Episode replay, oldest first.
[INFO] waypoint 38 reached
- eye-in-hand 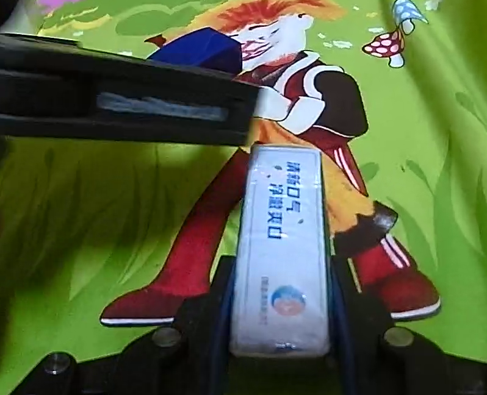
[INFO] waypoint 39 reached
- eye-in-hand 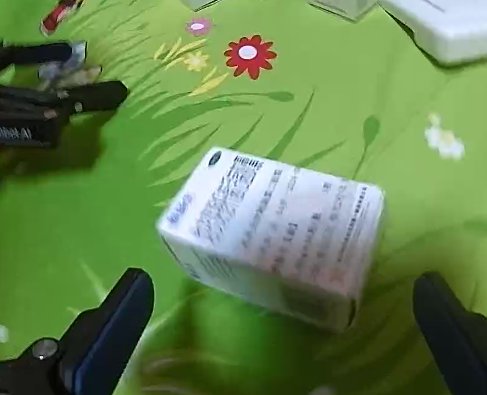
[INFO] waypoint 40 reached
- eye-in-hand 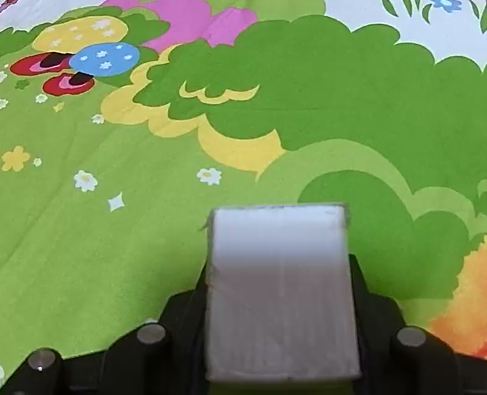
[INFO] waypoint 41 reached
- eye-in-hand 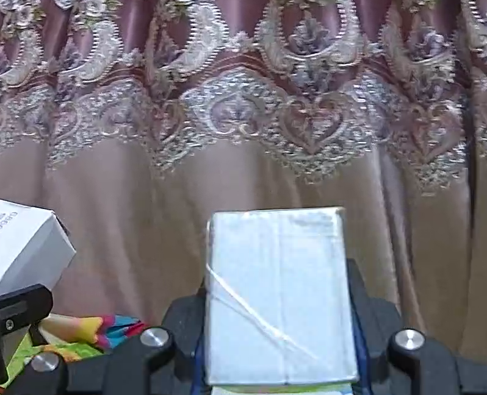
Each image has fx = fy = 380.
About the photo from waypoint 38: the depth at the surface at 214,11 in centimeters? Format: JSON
{"value_cm": 27.4}
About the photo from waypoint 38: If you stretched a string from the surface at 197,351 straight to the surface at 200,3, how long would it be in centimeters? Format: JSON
{"value_cm": 28.8}
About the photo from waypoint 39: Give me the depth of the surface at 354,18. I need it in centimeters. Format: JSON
{"value_cm": 21.1}
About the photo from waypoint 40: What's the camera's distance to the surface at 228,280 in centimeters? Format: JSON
{"value_cm": 8.5}
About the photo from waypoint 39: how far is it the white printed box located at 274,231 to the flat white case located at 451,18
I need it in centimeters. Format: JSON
{"value_cm": 15.4}
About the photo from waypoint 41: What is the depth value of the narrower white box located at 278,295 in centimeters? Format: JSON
{"value_cm": 8.6}
